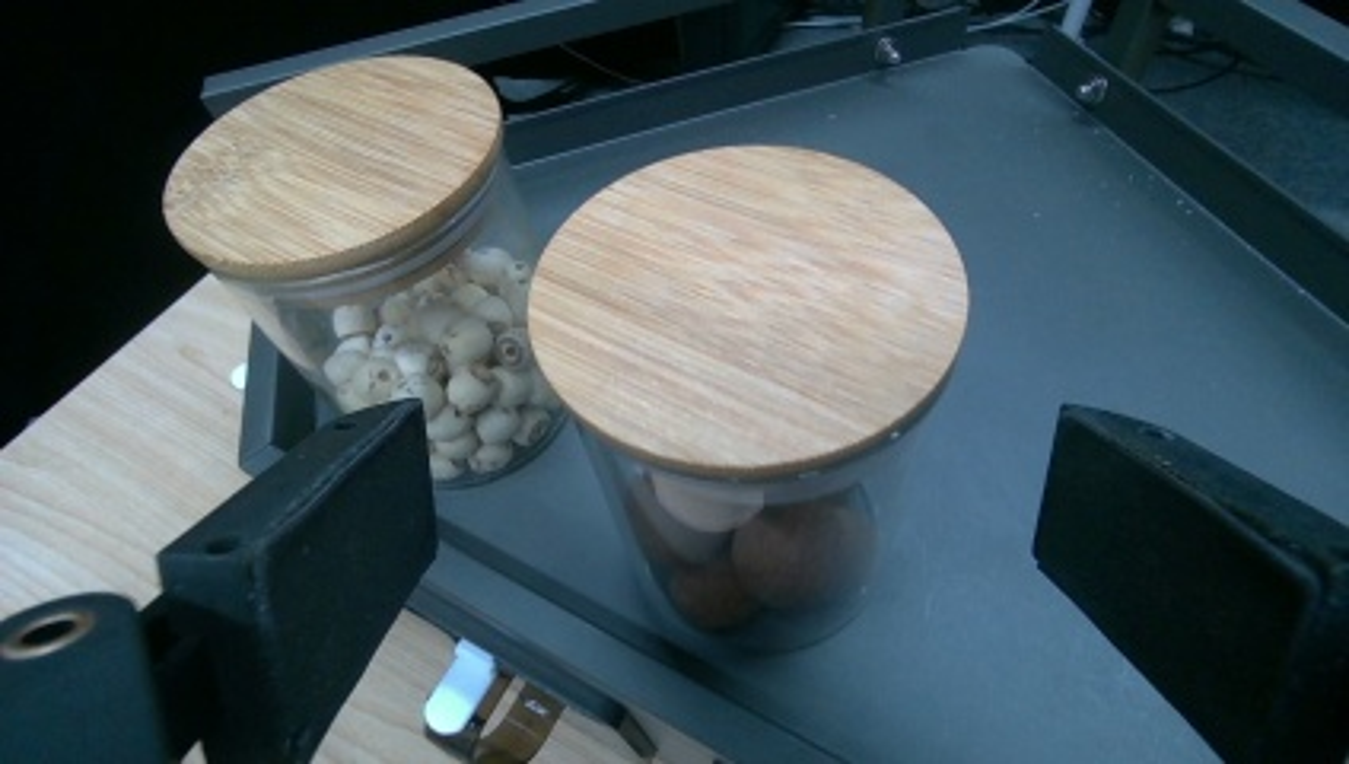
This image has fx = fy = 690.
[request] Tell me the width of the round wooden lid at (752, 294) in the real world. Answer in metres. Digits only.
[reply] 0.065
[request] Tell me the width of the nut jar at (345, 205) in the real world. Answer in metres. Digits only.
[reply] 0.063
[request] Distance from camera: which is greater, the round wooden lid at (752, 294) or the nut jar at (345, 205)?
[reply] nut jar
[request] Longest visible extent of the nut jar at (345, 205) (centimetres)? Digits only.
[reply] 10.0
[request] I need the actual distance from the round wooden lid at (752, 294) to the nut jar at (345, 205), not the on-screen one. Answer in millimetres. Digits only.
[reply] 77
